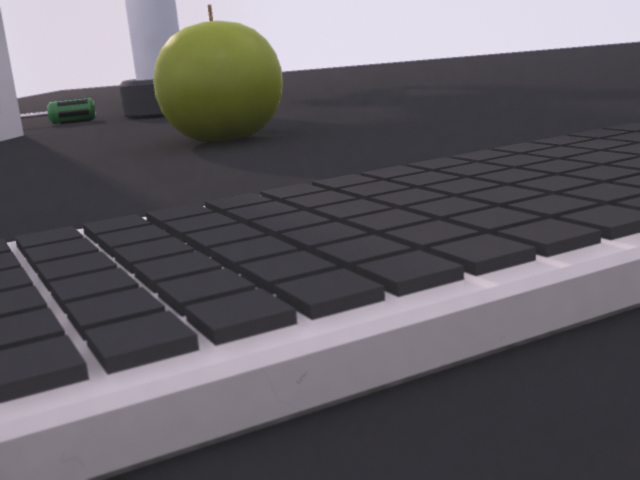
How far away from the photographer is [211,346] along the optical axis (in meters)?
0.14

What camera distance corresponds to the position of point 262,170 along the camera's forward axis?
1.328ft

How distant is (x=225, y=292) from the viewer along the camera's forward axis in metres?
0.16

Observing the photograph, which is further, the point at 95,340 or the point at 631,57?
the point at 631,57

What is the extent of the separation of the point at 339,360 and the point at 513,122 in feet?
1.25

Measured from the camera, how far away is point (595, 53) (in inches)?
43.35

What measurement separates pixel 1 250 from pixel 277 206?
7.6 centimetres

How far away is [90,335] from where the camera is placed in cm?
14.3

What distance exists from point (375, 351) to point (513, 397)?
0.03 meters

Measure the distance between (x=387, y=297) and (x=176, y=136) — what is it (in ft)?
1.48

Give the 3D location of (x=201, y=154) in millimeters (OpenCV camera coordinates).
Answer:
(-71, -51, 482)

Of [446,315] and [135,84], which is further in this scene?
[135,84]

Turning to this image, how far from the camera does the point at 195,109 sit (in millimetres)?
491

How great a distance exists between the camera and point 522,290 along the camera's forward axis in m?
0.16

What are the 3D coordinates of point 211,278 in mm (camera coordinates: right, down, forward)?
(-23, 8, 171)

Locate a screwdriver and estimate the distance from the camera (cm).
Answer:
[68,111], 76.5 cm

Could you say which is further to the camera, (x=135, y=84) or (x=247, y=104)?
(x=135, y=84)

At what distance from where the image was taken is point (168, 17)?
2.439ft
